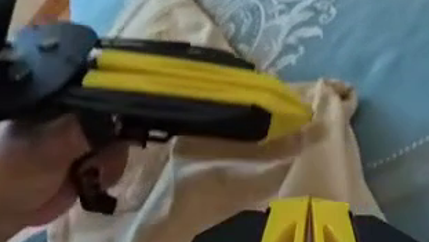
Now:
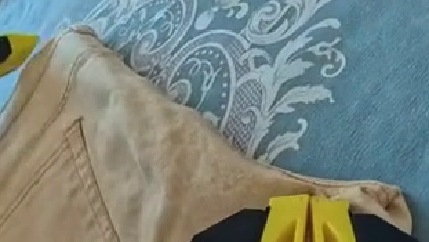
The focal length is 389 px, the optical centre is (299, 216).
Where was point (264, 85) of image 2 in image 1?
[281, 26]
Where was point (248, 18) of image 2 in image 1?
out of view
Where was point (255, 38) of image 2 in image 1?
out of view
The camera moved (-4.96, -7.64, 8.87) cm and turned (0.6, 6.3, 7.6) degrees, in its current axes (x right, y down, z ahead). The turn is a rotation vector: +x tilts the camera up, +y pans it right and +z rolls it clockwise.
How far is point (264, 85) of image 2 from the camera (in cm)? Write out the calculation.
Match in image 1: (281, 26)
Lens distortion: too large to triangulate
Depth ~ 22.1 cm
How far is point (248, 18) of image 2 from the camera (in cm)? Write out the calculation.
Match in image 1: out of view, so can't triangulate
Depth ~ 24.3 cm
